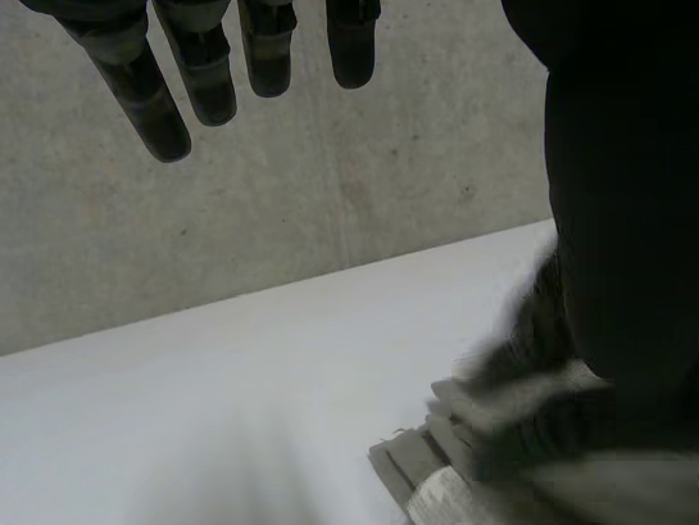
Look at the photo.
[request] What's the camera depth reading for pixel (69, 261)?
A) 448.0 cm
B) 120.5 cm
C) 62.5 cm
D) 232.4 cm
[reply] C) 62.5 cm
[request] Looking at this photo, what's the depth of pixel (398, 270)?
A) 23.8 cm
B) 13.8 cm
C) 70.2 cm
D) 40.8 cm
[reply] C) 70.2 cm
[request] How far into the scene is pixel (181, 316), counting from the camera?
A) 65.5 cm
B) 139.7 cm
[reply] A) 65.5 cm
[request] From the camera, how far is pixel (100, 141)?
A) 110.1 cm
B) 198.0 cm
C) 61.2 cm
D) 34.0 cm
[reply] C) 61.2 cm
